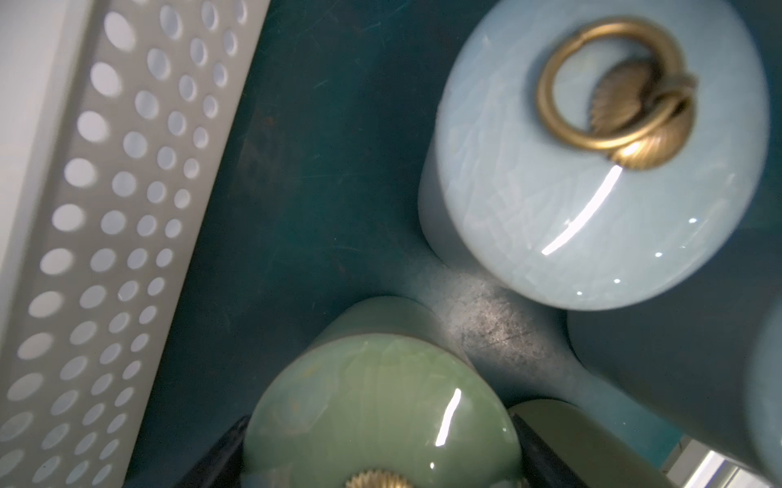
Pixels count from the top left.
To crop the green canister near [372, 401] out of this picture while leaving the blue canister near [592, 168] in, which edge, left or right, should the crop come from?
Answer:
left
From the camera's view, to catch the green canister near [372, 401] before it topples sideways into the blue canister near [592, 168], put the support on its left or right side?
Answer:
right
